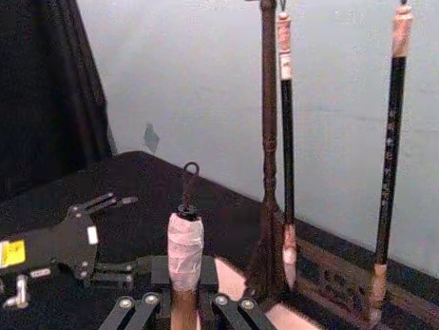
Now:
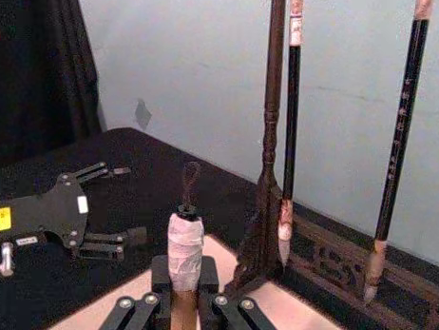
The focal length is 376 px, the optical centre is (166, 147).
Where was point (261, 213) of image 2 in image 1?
[266, 238]
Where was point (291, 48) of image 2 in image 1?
[282, 82]
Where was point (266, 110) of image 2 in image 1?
[264, 139]
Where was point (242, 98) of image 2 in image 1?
[245, 121]
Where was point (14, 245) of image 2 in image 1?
[29, 278]
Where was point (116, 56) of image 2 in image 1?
[122, 83]
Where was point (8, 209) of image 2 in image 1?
[21, 243]
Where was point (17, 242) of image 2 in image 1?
[31, 274]
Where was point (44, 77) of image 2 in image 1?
[53, 106]
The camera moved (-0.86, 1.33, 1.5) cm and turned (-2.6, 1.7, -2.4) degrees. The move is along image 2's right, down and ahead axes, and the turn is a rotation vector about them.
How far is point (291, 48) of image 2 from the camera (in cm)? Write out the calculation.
In image 1: (282, 82)
Lens distortion: small
Without the rotation = (282, 82) rotated by (2.6, -1.7, 2.4) degrees = (274, 70)
Shift in y = 70 - 48 = 22 px
Pixels from centre = 70 - 147 = -77 px
Depth = (focal length * move down - pixels from centre * move ahead) / shift = (376 * 1.33 - (-77) * 1.5) / 22 = (500.08 - (-115.5)) / 22 = 615.58 / 22 = 28.0 cm
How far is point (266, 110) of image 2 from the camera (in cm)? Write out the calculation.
In image 1: (264, 139)
Lens distortion: small
Without the rotation = (264, 139) rotated by (2.6, -1.7, 2.4) degrees = (253, 126)
Shift in y = 126 - 110 = 16 px
Pixels from centre = 126 - 147 = -21 px
Depth = (focal length * move down - pixels from centre * move ahead) / shift = (376 * 1.33 - (-21) * 1.5) / 16 = (500.08 - (-31.5)) / 16 = 531.58 / 16 = 33.2 cm
